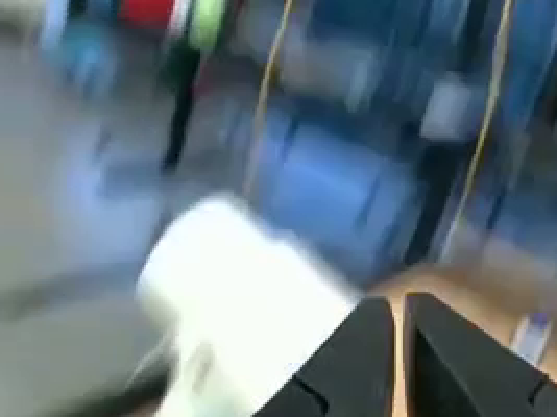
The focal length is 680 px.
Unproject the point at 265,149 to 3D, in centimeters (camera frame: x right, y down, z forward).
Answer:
(-4.5, -24.2, 277.0)

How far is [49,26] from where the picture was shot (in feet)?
11.940

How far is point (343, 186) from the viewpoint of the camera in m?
2.465

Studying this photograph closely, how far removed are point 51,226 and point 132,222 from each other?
0.271m

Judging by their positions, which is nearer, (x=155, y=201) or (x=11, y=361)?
(x=11, y=361)

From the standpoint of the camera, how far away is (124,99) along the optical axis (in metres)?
3.449

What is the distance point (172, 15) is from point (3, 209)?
1.113 metres

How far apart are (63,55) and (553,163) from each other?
305.4 centimetres

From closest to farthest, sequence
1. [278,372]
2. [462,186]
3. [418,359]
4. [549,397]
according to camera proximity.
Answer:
[549,397] → [418,359] → [278,372] → [462,186]

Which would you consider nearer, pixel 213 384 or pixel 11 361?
pixel 213 384

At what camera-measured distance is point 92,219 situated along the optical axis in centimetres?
240.4

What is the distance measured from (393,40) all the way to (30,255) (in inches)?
64.21

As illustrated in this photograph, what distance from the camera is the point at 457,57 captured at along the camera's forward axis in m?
2.647

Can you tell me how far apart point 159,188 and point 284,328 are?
91.39 inches

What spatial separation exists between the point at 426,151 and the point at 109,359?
113.8cm

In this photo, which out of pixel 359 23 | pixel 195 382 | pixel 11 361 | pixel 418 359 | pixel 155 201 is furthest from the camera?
pixel 359 23

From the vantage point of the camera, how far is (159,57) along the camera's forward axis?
3391 mm

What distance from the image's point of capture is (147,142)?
9.975 ft

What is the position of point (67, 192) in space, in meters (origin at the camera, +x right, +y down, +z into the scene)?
(-0.765, -0.057, 2.553)

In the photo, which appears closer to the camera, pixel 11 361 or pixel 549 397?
pixel 549 397

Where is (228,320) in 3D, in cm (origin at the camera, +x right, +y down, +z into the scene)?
(-3.1, 7.0, 43.0)

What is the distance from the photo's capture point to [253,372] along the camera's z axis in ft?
1.372

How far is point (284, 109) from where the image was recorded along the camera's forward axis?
108.05 inches
